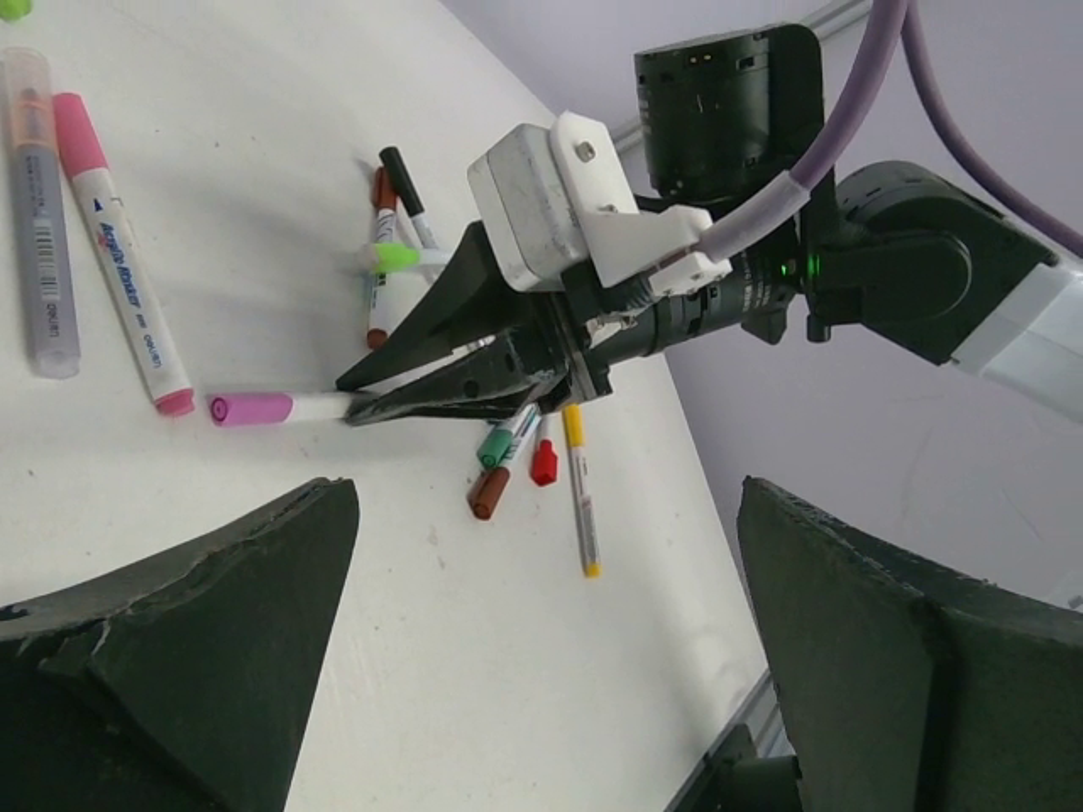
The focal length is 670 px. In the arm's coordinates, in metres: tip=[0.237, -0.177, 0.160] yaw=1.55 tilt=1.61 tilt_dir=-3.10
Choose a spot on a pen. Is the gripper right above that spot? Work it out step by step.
Pen: pixel (39, 198)
Spot straight below the gripper: (164, 640)
Offset right in the picture ≈ -0.103 m
Offset up in the picture ≈ 0.107 m
Picture right, in the arm's axes = (cos(yaw), sin(yaw)) = (cos(1.55), sin(1.55)) = (0.021, 1.000)
Picture up, in the arm's axes = (-sin(yaw), cos(yaw)) = (-1.000, 0.021)
Move = offset right × picture right + offset up × picture up = -0.103 × (0.021, 1.000) + 0.107 × (-1.000, 0.021) = (-0.109, -0.101) m
New position = tip + move = (0.237, -0.177) + (-0.109, -0.101) = (0.128, -0.278) m
Length of the move = √((-0.109)² + (-0.101)²) = 0.149 m
Lined up (within 0.02 m)? 0.149 ≥ 0.02, so no
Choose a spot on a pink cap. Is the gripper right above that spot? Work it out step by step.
Pink cap: pixel (76, 139)
Spot straight below the gripper: (164, 640)
Offset right in the picture ≈ -0.109 m
Offset up in the picture ≈ 0.140 m
Picture right, in the arm's axes = (cos(yaw), sin(yaw)) = (cos(1.55), sin(1.55)) = (0.021, 1.000)
Picture up, in the arm's axes = (-sin(yaw), cos(yaw)) = (-1.000, 0.021)
Move = offset right × picture right + offset up × picture up = -0.109 × (0.021, 1.000) + 0.140 × (-1.000, 0.021) = (-0.142, -0.106) m
New position = tip + move = (0.237, -0.177) + (-0.142, -0.106) = (0.095, -0.283) m
Length of the move = √((-0.142)² + (-0.106)²) = 0.177 m
Lined up (within 0.02 m)? 0.177 ≥ 0.02, so no
